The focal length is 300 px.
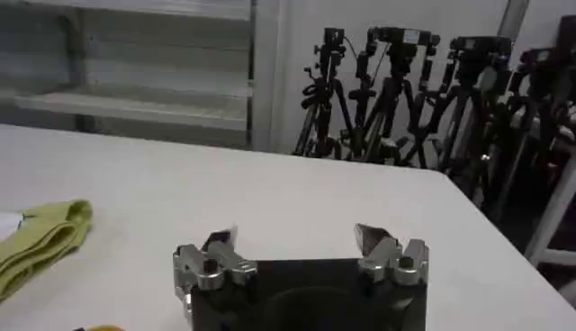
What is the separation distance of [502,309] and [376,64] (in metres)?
1.294

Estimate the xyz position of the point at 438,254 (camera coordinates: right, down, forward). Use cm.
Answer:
(18.2, 10.3, 36.6)

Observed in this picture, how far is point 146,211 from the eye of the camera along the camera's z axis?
1.314 feet

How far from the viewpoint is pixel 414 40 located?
1.072m

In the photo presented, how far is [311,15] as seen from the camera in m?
1.407

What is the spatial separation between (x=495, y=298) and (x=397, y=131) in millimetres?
1163

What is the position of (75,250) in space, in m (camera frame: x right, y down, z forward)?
(-0.236, 0.086, 0.322)

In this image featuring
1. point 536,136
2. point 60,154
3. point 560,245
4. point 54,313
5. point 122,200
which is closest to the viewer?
point 54,313

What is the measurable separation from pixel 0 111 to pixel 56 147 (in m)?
1.066

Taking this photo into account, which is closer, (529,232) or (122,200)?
(122,200)

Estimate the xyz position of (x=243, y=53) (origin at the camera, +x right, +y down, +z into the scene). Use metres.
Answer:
(-0.217, -0.528, 1.336)

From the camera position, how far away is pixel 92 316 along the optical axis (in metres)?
0.251

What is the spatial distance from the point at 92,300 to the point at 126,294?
0.028 metres

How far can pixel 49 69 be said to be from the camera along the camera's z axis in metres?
1.288

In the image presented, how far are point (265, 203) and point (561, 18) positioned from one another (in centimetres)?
173.9

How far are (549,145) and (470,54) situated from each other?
0.419 metres

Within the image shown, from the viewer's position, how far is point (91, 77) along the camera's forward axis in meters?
1.423

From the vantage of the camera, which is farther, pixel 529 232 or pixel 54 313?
pixel 529 232

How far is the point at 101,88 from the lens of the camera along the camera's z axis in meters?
1.357

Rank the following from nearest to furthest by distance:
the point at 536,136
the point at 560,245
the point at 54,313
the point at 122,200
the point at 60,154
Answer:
1. the point at 54,313
2. the point at 122,200
3. the point at 60,154
4. the point at 536,136
5. the point at 560,245

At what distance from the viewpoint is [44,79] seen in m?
1.257

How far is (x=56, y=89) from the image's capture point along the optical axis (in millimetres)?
1295

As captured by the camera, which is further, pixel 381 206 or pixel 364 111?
pixel 364 111
